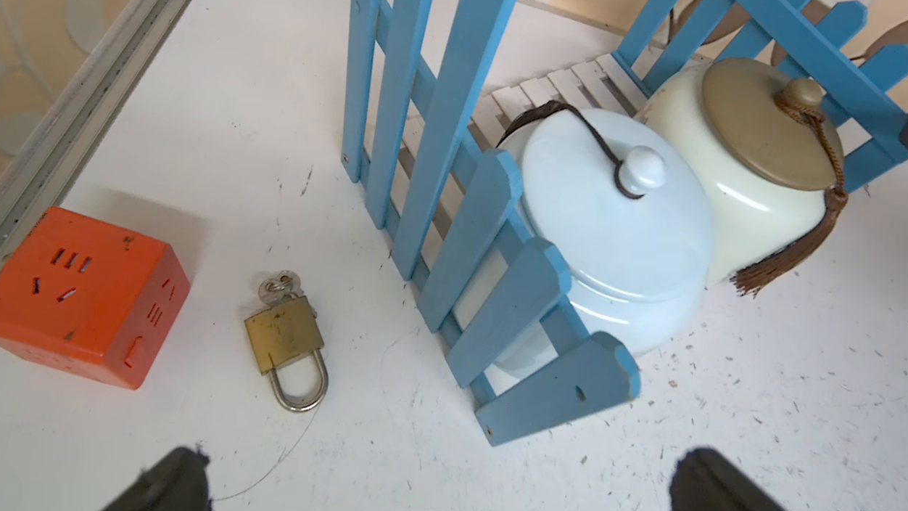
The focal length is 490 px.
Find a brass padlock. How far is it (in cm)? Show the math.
Location: (285, 336)
Edge pixels: (266, 279), (310, 409)
Apparent span = √((310 − 266)² + (409 − 279)²) = 137 px
Physical span ≈ 7.6 cm
Distance from the camera = focal length × physical span / apparent span = 490 × 7.6 / 137 = 27.2 cm
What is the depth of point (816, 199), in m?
0.29
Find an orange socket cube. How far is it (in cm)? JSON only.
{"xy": [87, 294], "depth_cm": 22.0}
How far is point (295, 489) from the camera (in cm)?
25.3
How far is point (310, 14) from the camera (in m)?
0.42
